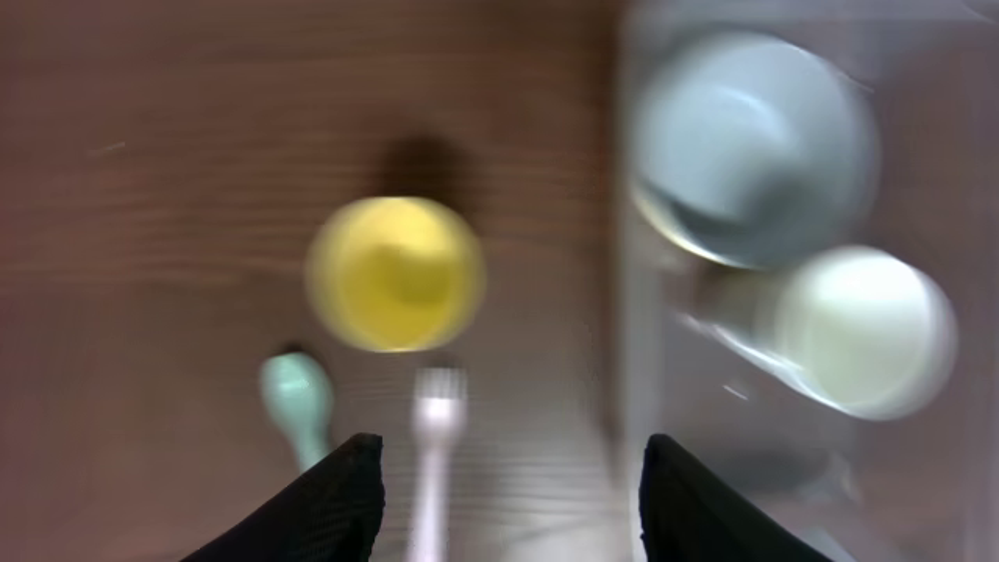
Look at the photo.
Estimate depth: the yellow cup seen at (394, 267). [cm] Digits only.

26.9

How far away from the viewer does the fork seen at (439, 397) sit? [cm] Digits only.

34.1

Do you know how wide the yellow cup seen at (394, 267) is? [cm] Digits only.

7.8

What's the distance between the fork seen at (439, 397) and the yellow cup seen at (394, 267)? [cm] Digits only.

11.3

